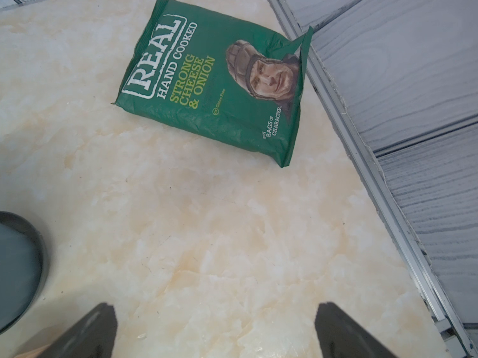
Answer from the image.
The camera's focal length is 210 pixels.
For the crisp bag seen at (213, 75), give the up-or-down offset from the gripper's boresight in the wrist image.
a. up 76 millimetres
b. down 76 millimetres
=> a. up 76 millimetres
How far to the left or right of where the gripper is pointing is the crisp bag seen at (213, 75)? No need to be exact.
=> left 6 millimetres
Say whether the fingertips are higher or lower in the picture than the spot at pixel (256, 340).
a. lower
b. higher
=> b. higher
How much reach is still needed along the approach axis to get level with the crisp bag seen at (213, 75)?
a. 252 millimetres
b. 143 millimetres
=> a. 252 millimetres
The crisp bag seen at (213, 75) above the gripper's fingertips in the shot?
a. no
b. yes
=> b. yes
